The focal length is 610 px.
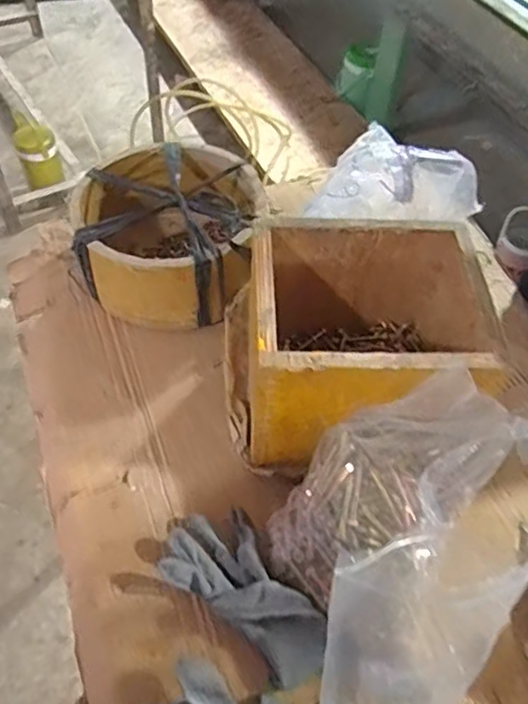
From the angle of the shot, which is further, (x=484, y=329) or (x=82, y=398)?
(x=82, y=398)

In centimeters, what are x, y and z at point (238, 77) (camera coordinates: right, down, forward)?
(-10.6, -116.9, 257.8)

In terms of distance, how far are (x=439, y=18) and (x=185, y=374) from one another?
1.82 metres

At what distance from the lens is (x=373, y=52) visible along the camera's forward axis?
234.5cm

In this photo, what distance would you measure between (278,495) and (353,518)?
12.4cm

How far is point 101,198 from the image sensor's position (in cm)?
76.5

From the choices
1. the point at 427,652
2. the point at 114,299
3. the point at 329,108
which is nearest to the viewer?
the point at 427,652

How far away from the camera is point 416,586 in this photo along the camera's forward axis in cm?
49.2

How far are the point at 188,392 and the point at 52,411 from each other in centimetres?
14.9

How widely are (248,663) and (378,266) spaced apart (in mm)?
390

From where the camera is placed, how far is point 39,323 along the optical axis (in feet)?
2.39

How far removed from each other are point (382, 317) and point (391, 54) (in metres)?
1.88

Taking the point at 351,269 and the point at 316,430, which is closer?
the point at 316,430

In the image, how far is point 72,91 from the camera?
261.5 cm

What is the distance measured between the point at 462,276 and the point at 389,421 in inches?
6.25

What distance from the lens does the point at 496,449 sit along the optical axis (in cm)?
52.7

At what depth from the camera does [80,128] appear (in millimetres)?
2401

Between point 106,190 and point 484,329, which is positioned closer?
point 484,329

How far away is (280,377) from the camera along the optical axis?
492 millimetres

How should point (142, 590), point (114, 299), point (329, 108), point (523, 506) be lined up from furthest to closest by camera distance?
point (329, 108) → point (114, 299) → point (523, 506) → point (142, 590)

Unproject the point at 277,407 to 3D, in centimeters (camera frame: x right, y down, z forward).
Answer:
(1.1, 4.8, 52.8)

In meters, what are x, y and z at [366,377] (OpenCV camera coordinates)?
(0.084, 0.021, 0.496)

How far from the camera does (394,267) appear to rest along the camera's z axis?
0.63 metres
